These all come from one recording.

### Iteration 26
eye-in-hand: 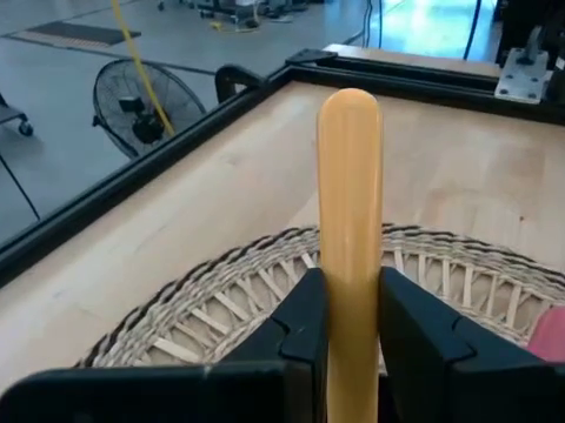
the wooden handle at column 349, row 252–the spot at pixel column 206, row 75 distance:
3124 mm

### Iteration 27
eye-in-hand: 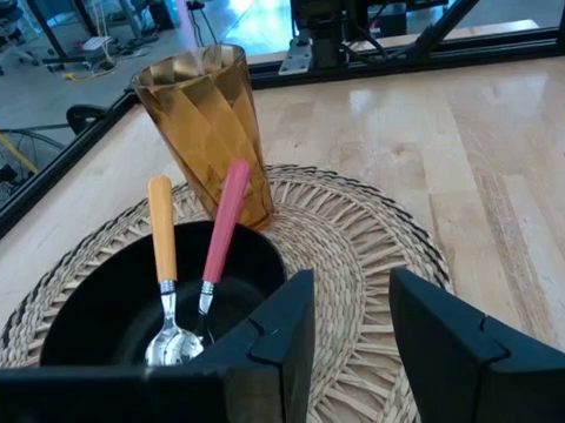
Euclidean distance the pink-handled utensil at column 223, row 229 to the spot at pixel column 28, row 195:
370 mm
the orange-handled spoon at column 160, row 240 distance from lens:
295 mm
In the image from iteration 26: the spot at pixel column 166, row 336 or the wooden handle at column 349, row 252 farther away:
The spot at pixel column 166, row 336
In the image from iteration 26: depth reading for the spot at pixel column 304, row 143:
428 mm
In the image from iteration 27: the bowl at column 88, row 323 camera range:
281 mm
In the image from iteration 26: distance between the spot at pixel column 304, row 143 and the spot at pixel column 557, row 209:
254 mm
